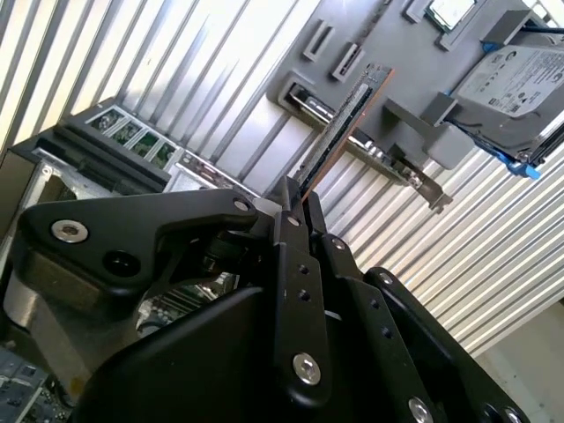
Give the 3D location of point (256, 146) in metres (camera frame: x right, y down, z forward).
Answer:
(-0.029, -0.075, 0.408)

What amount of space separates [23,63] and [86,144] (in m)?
0.184

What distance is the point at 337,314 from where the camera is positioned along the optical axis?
0.094 metres

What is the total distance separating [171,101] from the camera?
1.240ft

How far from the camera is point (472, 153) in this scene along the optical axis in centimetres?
42.4

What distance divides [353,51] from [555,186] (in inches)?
13.09

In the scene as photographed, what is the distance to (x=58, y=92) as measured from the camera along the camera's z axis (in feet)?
1.207

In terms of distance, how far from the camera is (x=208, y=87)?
373mm

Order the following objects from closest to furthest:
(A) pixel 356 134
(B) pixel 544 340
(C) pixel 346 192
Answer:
(A) pixel 356 134 → (C) pixel 346 192 → (B) pixel 544 340

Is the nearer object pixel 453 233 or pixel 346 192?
pixel 346 192

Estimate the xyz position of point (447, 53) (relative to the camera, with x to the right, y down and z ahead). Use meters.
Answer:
(0.175, -0.166, 0.363)

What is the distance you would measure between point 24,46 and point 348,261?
40.6 centimetres

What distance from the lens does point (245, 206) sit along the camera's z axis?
0.369 ft

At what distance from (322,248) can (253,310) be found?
43mm

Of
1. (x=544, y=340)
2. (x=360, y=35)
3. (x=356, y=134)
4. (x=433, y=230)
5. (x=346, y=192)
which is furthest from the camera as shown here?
(x=544, y=340)

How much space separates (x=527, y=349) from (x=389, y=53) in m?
1.310

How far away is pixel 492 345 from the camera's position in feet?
1.915

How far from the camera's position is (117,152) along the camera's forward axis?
267 millimetres

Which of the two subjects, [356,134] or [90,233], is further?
[356,134]

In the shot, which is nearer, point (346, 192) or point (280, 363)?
point (280, 363)

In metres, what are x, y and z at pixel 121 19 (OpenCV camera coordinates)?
(-0.157, -0.188, 0.339)

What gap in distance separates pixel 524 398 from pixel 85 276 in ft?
4.916

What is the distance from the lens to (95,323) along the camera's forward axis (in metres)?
0.065
